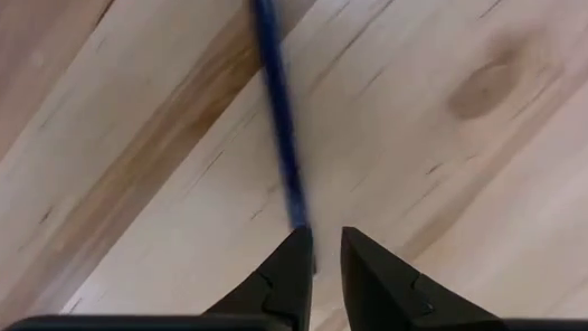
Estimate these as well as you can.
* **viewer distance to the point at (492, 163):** 14.0 centimeters
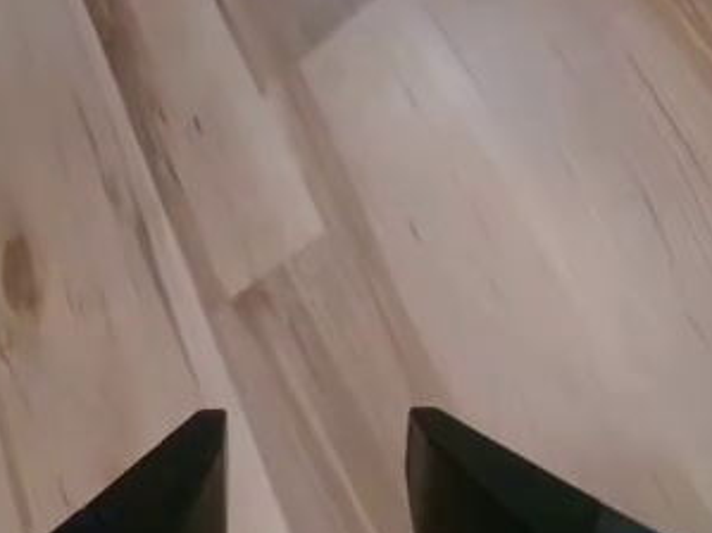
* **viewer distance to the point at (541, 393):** 17.4 centimeters
